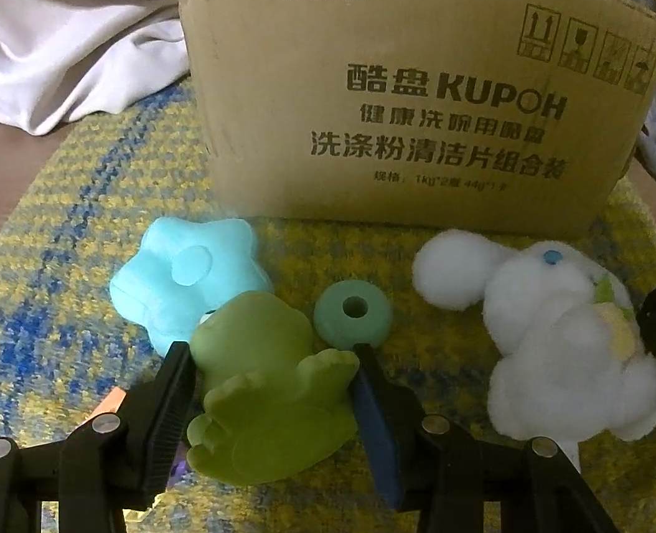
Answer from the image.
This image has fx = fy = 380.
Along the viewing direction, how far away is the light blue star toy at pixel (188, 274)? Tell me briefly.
That's 6.3 inches.
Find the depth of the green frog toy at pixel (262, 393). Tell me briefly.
Close to 3.6 inches.
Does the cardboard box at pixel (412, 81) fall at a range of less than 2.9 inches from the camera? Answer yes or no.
No
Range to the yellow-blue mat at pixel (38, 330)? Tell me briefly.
Close to 6.3 inches.
